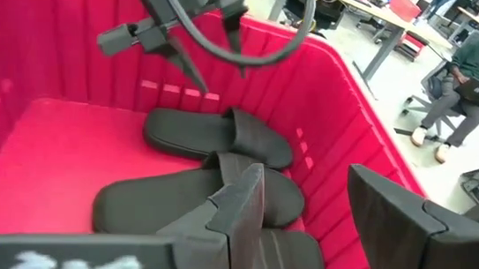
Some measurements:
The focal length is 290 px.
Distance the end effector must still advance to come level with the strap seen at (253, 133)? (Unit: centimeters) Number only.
32.2
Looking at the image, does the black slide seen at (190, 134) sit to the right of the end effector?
no
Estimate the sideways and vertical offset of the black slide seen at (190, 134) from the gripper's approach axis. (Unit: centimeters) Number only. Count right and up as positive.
[-14.1, -10.7]
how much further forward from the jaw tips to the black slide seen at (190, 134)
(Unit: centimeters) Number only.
30.2
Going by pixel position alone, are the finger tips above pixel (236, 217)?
yes
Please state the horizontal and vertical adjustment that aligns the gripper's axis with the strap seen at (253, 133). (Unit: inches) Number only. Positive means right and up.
[-1.9, -4.5]
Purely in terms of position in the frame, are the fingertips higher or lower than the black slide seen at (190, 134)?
lower
